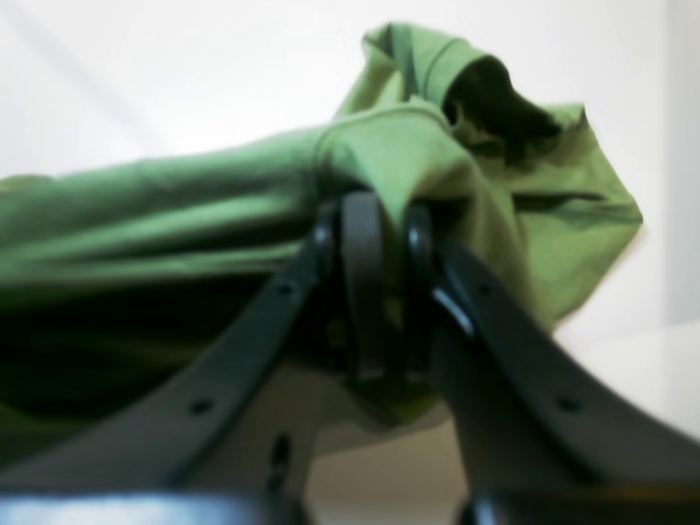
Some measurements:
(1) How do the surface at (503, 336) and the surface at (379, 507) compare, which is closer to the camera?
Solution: the surface at (503, 336)
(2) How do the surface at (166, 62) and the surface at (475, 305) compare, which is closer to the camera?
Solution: the surface at (475, 305)
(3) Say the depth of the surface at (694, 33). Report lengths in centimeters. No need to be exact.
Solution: 33 centimeters
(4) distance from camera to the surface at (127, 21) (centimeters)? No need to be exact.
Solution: 36 centimeters
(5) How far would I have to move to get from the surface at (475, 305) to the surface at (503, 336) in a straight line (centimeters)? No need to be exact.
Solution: 1 centimeter
